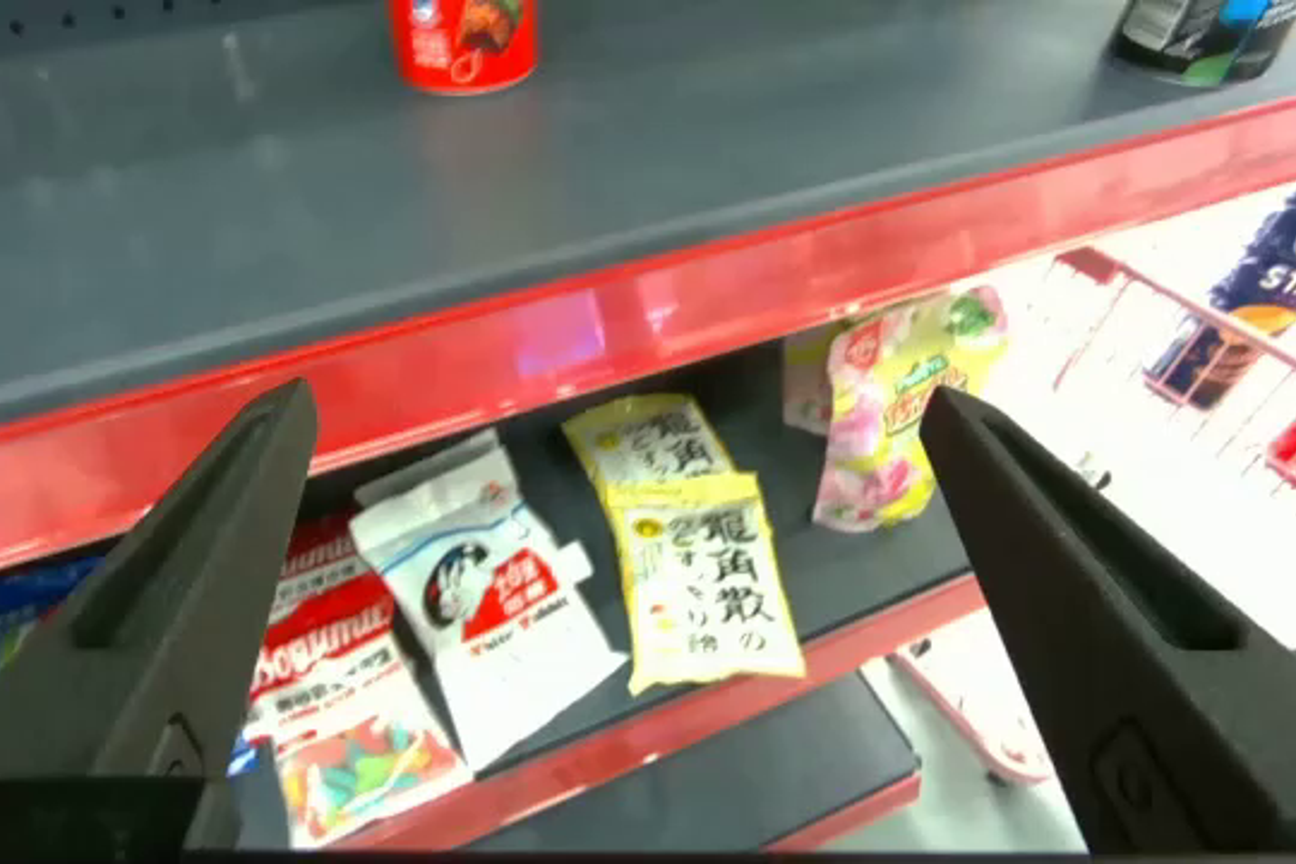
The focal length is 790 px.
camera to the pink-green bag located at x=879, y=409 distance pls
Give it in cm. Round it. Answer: approximately 61 cm
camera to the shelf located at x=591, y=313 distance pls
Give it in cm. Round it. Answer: approximately 26 cm
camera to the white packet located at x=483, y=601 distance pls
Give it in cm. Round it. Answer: approximately 60 cm
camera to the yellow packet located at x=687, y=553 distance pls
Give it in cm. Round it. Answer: approximately 65 cm
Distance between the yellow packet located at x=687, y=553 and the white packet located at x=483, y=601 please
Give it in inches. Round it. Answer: approximately 7 in
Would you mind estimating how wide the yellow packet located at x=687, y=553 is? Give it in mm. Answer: approximately 128 mm
